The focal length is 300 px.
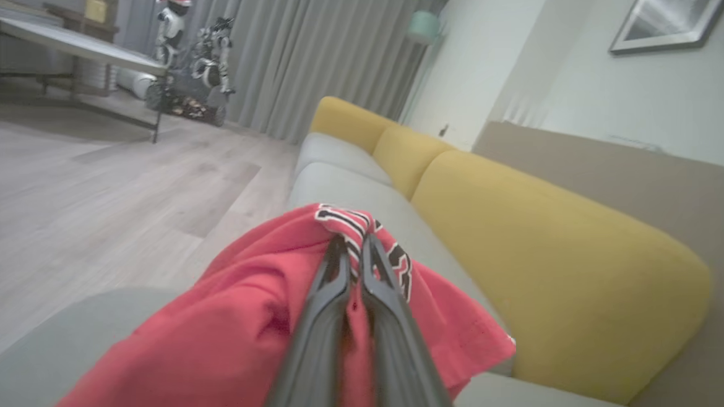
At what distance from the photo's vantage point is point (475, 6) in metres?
2.549

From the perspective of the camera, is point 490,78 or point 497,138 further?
point 490,78

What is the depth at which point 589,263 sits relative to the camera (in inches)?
25.32

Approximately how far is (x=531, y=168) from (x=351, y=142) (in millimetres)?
1724

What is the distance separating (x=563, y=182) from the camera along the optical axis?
46.28 inches

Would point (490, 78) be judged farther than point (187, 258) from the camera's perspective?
Yes

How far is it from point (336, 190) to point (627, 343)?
896 mm

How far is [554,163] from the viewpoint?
1.249 meters

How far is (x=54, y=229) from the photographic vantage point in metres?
0.859

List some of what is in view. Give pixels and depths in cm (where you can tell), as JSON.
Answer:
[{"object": "lettering", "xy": [356, 244]}, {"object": "red cloth", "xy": [236, 341]}, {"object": "yellow backrest", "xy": [544, 247], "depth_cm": 76.2}]

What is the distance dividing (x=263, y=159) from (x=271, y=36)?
1580mm

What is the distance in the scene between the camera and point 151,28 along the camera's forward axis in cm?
300.3

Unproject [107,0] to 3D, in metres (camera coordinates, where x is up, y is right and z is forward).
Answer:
(1.612, -2.013, 2.291)

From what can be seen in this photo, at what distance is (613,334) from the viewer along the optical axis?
1.960 ft

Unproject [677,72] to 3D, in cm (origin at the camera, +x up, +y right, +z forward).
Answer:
(50.8, 121.2, 115.0)

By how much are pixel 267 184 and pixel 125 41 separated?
8.407 feet

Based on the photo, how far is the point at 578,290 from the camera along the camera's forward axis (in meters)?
0.640

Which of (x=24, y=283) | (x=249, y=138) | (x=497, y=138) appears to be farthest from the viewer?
(x=249, y=138)
